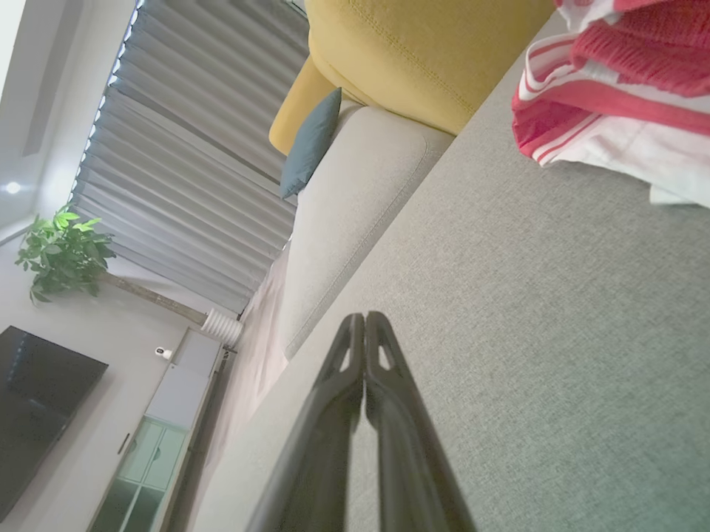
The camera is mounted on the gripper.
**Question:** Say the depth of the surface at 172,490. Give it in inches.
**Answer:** 81.5

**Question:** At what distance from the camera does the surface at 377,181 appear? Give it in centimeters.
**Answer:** 69.7

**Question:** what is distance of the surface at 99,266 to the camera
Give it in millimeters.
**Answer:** 3291

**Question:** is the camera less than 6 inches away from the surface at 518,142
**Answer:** Nope.

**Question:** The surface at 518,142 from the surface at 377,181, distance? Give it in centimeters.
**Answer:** 46.7

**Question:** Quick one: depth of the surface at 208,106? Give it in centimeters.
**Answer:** 352.1

